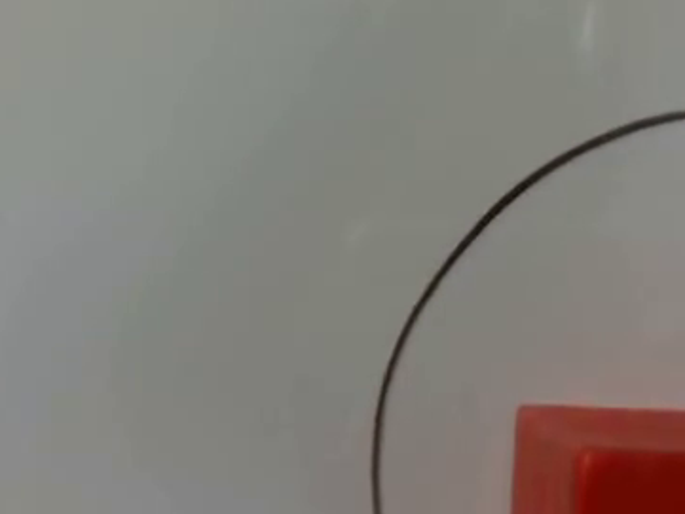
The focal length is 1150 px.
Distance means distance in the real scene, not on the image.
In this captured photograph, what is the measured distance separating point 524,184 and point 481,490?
42 millimetres

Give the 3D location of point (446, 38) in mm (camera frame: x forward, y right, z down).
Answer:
(157, 14, -29)

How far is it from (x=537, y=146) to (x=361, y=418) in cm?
4.4

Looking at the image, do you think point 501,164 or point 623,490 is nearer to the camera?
point 623,490

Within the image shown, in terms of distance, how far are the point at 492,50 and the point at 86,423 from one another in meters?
0.075

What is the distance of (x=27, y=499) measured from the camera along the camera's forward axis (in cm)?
15.8

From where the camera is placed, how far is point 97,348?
158mm

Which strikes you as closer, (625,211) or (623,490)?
(623,490)

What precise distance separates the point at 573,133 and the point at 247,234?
46mm

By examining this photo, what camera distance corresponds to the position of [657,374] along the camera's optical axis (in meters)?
0.155

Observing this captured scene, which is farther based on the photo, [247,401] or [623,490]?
[247,401]

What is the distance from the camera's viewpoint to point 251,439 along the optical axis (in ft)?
0.515

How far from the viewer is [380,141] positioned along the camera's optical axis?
15.7 cm

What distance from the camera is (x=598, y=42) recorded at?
0.157 metres

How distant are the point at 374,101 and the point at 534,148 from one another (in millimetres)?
22

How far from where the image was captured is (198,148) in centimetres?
15.8

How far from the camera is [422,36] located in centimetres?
15.7

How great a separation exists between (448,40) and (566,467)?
0.069 m

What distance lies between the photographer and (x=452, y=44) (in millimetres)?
157

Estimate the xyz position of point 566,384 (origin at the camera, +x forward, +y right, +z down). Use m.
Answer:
(0.155, 0.030, 0.017)

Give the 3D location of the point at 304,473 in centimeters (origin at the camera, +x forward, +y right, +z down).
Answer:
(15.7, -0.5, 3.0)
